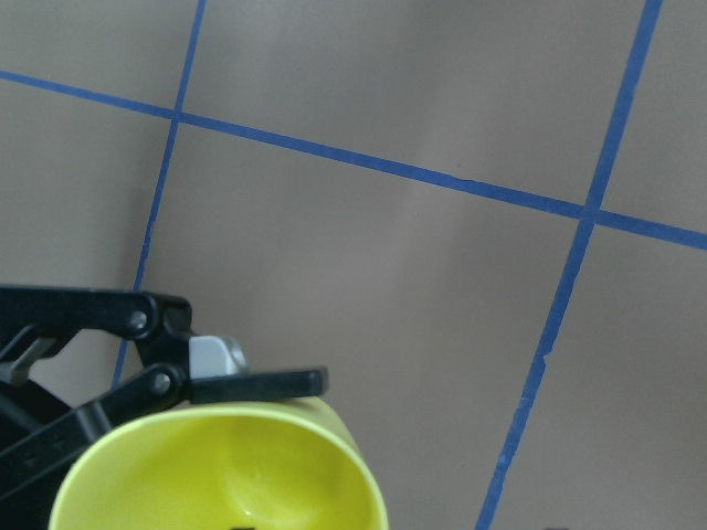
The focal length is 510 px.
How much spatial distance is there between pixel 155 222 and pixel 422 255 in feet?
0.974

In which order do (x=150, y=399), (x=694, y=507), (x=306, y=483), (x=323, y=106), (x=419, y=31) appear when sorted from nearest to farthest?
1. (x=150, y=399)
2. (x=306, y=483)
3. (x=694, y=507)
4. (x=419, y=31)
5. (x=323, y=106)

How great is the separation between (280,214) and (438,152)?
0.507 feet

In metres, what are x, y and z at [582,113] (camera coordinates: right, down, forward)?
(0.158, -0.104, 0.352)

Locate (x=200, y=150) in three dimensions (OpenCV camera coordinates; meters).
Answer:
(-0.153, -0.112, 0.508)

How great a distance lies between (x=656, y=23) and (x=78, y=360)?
0.637 meters

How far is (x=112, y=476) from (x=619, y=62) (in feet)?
1.222

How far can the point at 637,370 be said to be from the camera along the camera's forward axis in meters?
0.336

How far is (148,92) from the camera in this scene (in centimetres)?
54.2

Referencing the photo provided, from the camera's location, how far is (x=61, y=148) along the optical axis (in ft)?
1.991

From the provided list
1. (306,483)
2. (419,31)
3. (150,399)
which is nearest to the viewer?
(150,399)

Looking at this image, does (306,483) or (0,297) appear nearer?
(0,297)

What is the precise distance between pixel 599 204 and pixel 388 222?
0.155 metres

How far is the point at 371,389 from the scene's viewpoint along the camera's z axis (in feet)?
1.384

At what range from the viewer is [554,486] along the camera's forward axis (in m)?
0.359

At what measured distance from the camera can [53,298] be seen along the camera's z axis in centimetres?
16.0

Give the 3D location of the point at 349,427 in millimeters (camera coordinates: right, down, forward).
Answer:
(-3, 139, 431)

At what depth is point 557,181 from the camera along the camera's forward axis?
35.9 cm

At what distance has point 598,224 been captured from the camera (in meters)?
0.347

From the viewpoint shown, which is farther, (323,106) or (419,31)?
(323,106)

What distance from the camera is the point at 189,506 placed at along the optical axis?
0.559 feet

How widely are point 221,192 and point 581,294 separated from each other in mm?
332

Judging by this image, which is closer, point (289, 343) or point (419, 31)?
point (419, 31)
